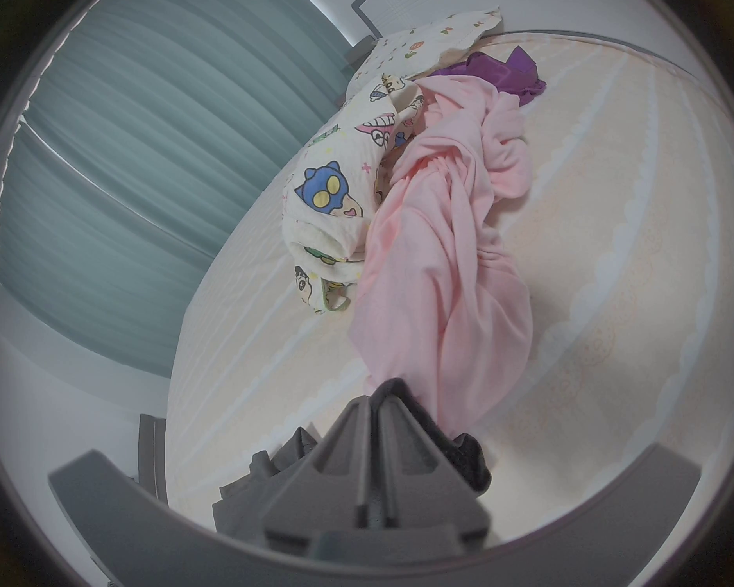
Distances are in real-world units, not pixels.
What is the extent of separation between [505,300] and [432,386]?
5.3cm

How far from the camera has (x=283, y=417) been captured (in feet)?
0.571

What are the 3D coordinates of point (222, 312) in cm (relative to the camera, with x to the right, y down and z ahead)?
(-34.7, 4.7, 42.6)

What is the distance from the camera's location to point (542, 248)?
0.340 ft

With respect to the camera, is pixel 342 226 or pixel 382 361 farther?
pixel 342 226

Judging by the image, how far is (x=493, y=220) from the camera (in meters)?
0.133

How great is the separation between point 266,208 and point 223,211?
0.849m

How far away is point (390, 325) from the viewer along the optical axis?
0.096m

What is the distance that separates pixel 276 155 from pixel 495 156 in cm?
142.9

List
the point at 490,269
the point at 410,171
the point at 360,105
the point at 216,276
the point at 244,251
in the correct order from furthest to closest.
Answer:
the point at 216,276 > the point at 244,251 > the point at 360,105 > the point at 410,171 > the point at 490,269

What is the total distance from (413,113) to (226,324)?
47.7 centimetres

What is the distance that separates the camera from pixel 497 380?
0.076 metres

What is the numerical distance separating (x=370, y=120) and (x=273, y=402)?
294 mm

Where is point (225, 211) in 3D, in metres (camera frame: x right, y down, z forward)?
(-0.946, -0.545, 1.134)

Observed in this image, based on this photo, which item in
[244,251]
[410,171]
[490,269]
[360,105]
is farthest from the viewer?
[244,251]

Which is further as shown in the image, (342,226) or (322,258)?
(322,258)

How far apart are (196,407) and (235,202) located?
1268 millimetres

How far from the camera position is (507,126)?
0.329 ft

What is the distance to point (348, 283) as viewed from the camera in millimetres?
190

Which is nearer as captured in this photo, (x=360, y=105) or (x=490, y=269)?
(x=490, y=269)

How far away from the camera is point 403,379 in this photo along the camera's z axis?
85mm

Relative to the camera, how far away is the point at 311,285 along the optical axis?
19.8cm

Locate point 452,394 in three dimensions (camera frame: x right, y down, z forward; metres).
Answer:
(0.037, 0.044, 0.079)
